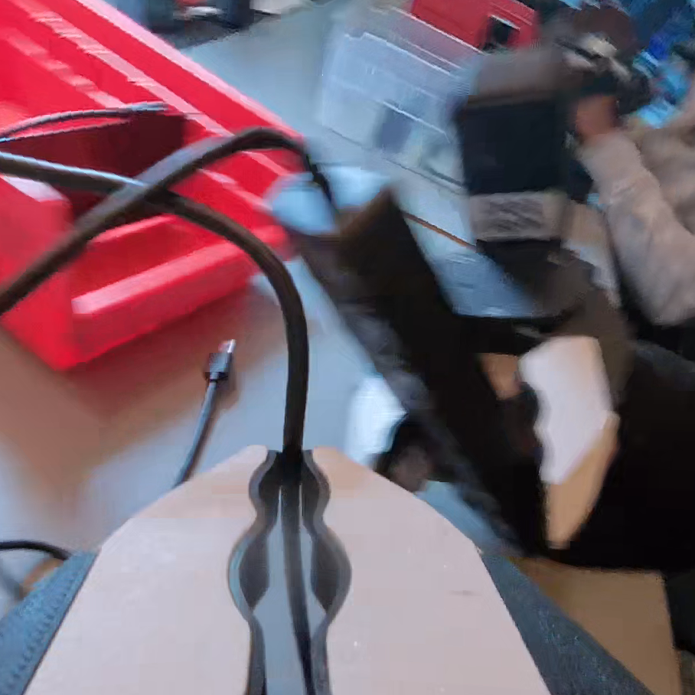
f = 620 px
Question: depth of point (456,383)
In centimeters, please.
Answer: 19.3 cm

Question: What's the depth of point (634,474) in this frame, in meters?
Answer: 0.408 m

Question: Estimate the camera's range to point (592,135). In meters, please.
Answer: 0.988 m

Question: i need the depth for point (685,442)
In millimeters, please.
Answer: 402 mm

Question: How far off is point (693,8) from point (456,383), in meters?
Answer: 4.068 m

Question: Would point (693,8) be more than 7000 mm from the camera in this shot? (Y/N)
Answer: N

